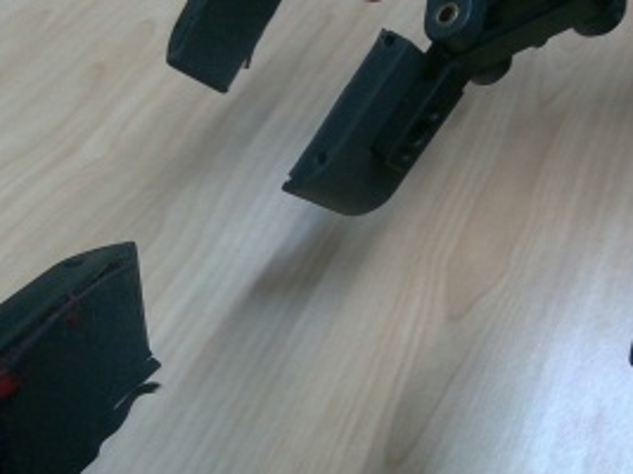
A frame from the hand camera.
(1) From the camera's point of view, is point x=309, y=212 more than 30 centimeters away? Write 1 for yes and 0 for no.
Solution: 0
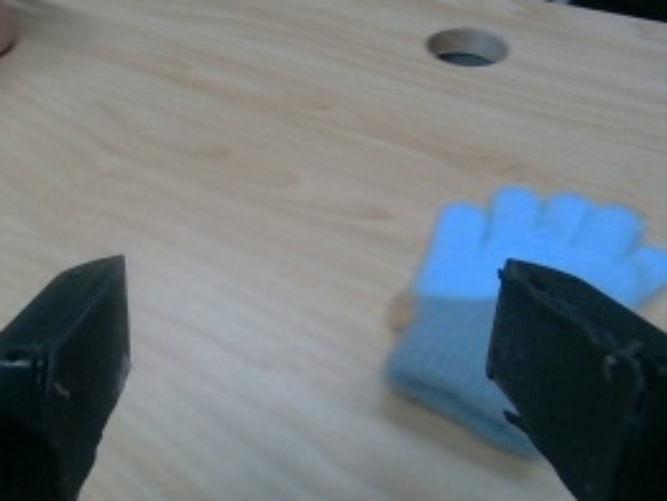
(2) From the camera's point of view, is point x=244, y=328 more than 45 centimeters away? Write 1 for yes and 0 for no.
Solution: 0
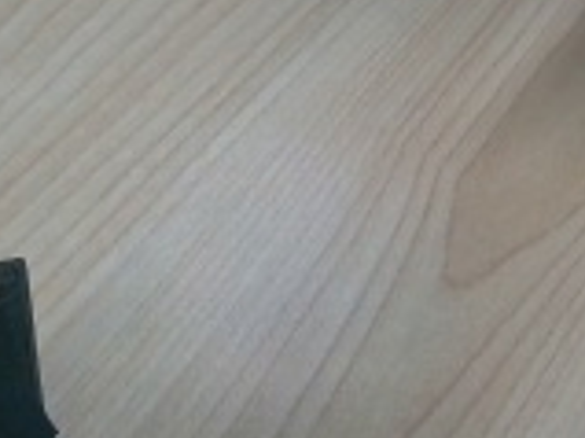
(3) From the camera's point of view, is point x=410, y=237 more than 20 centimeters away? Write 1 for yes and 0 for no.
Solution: 0
